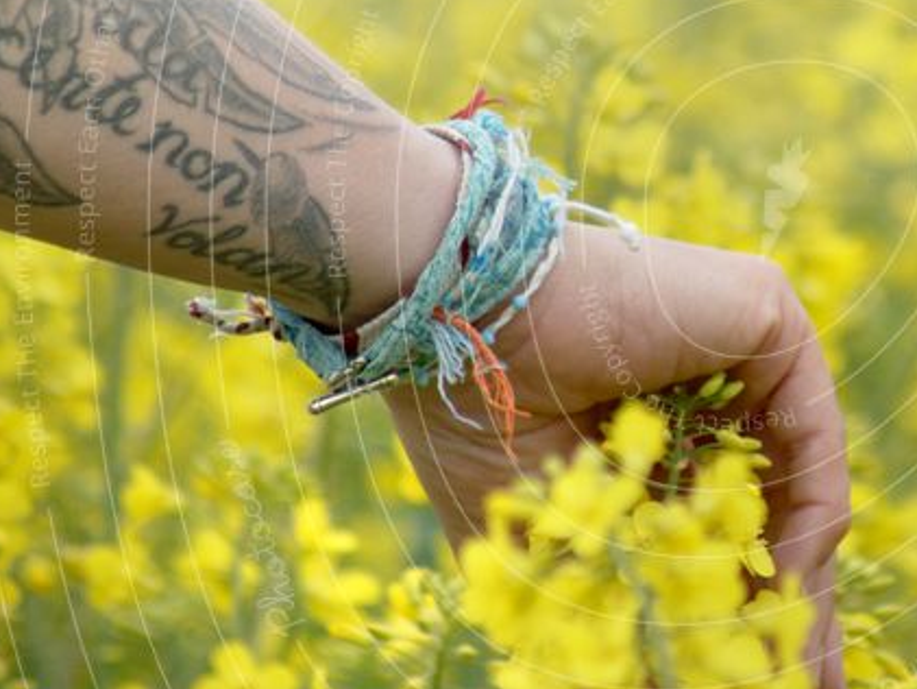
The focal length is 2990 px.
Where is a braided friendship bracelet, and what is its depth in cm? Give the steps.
Location: (447, 284)
Edge pixels: (312, 402), (565, 179)
Span in pixels = √((565 - 312)² + (402 - 179)²) = 337 px
Actual span ≈ 8.0 cm
Distance = focal length × actual span / span in pixels = 2990 × 8.0 / 337 = 71.0 cm
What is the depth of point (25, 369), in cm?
88.7
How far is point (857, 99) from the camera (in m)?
0.944
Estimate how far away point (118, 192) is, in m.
0.696
